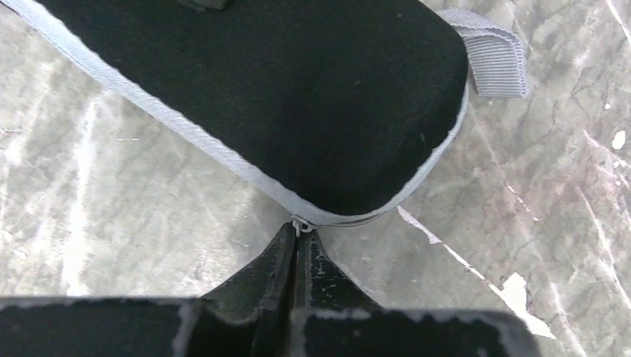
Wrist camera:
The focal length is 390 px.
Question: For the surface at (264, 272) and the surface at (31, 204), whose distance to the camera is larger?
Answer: The surface at (31, 204)

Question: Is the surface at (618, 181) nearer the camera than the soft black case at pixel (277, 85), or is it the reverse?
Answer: The soft black case at pixel (277, 85)

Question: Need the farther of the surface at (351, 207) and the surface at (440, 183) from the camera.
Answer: The surface at (440, 183)

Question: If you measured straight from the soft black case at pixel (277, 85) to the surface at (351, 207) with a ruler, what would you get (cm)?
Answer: About 4.0 centimeters

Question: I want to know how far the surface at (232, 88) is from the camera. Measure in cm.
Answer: About 10.7 centimeters

